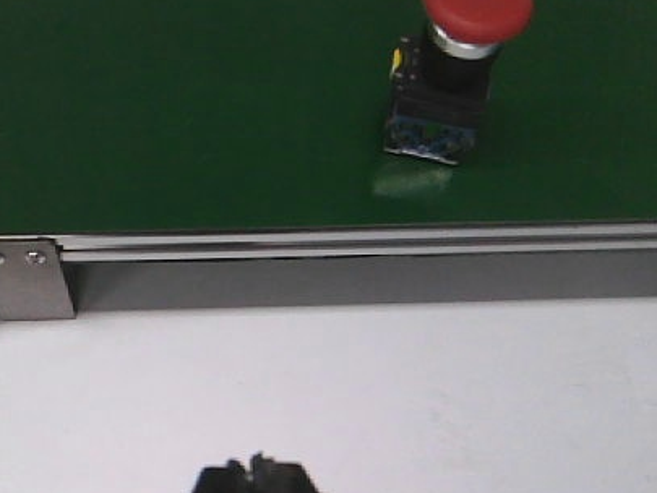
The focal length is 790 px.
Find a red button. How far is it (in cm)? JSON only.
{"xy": [477, 13], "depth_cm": 28.0}
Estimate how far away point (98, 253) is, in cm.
31.9
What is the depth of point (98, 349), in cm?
36.4
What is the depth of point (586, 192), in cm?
32.8
